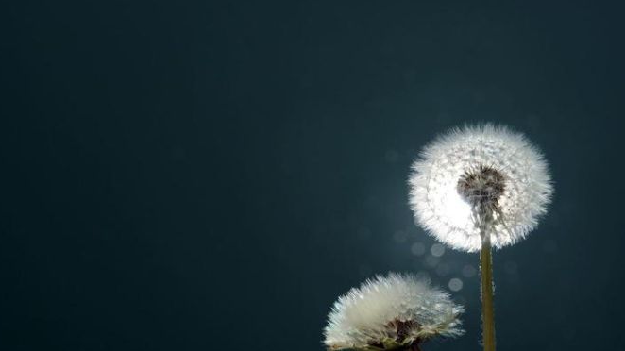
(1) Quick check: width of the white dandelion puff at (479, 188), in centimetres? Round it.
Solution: 4 cm
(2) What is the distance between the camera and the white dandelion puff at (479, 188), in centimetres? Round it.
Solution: 33 cm
